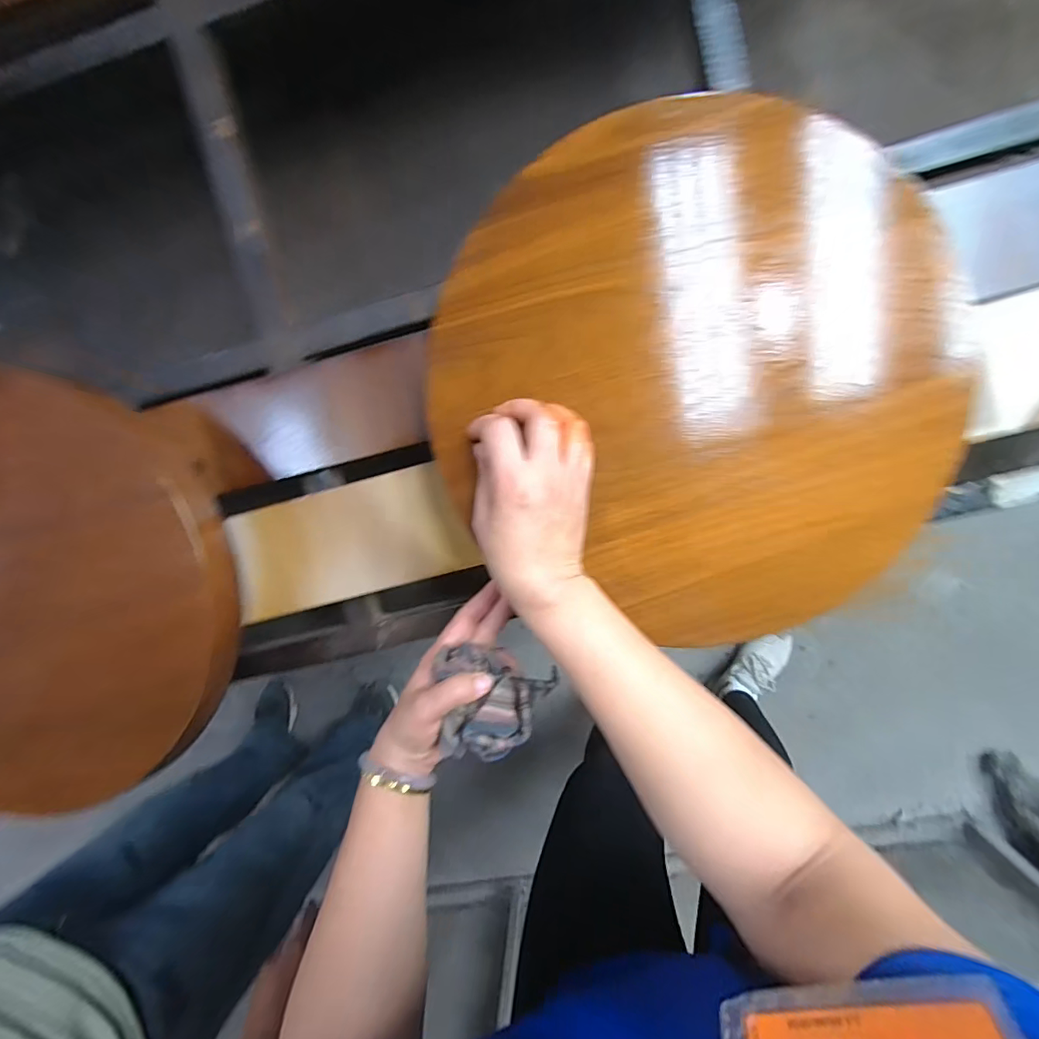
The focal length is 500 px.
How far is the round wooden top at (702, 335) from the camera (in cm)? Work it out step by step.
Endpoints: (702, 93), (702, 648)
True span ≈ 41.8 cm
Span in pixels = 648 - 93 = 555 px
Depth = focal length × true span / span in pixels = 500 × 41.8 / 555 = 37.7 cm
